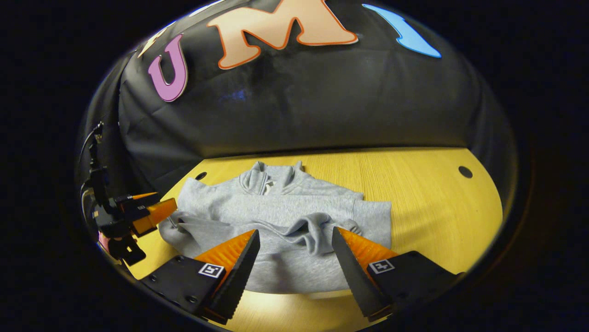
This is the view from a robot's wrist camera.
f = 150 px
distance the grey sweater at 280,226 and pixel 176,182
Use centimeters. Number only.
66.5
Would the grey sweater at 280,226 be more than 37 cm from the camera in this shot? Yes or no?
No
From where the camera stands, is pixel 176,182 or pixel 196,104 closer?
pixel 196,104
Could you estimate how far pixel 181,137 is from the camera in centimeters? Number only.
45.8
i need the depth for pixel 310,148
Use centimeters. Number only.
44.1
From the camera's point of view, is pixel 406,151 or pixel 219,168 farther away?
pixel 219,168
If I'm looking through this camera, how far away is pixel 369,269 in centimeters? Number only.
6.4
